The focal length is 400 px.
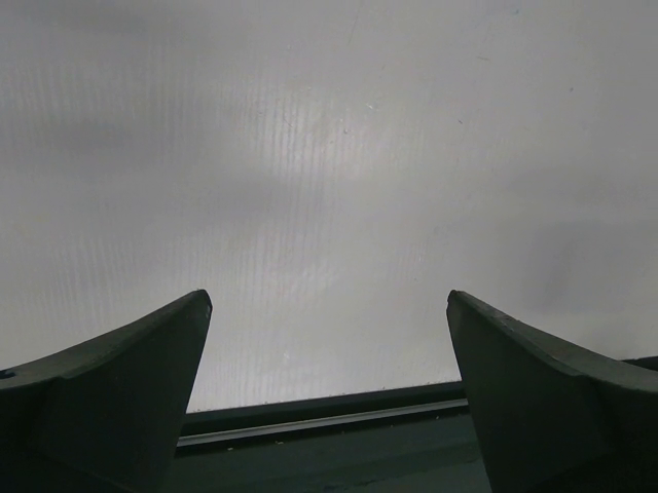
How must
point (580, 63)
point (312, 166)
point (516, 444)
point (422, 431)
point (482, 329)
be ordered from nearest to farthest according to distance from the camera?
point (516, 444), point (482, 329), point (312, 166), point (580, 63), point (422, 431)

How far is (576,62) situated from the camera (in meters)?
0.292

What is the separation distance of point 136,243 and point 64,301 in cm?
5.4

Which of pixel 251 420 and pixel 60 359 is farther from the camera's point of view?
pixel 251 420

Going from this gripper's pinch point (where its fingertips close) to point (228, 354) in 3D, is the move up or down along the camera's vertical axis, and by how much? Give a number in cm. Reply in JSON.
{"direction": "down", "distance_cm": 5.5}

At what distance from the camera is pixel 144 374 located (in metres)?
0.099

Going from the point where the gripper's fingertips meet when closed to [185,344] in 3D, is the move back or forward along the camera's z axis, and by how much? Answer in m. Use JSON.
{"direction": "back", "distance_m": 0.023}

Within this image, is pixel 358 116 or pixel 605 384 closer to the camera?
pixel 605 384

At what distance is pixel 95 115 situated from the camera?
0.209m

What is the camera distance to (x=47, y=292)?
23.2cm

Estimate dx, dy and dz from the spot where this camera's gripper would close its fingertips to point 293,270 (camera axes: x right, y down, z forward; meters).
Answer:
(-0.025, -0.005, 0.128)

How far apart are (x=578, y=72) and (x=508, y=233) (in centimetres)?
12.8

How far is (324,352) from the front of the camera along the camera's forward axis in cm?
31.0

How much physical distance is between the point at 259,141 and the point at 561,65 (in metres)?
0.226

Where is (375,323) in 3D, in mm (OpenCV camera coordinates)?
(34, 55, 316)

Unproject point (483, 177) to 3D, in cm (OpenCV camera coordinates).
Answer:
(11.4, -5.7, 30.1)

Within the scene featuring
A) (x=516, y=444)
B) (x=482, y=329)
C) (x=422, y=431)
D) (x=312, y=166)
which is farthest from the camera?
(x=422, y=431)

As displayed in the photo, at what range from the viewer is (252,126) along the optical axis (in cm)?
23.7

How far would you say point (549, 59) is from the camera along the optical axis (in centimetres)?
28.4

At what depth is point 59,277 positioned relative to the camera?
231 millimetres

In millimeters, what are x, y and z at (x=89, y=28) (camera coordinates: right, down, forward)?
(-119, -111, 196)

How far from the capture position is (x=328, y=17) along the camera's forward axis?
0.751 feet

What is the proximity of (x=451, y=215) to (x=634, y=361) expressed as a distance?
1.106 feet

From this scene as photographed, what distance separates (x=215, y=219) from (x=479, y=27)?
210mm

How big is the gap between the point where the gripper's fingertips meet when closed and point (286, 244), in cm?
12.5

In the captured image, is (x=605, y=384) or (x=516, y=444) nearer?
(x=605, y=384)

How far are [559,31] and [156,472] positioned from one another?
34.3cm
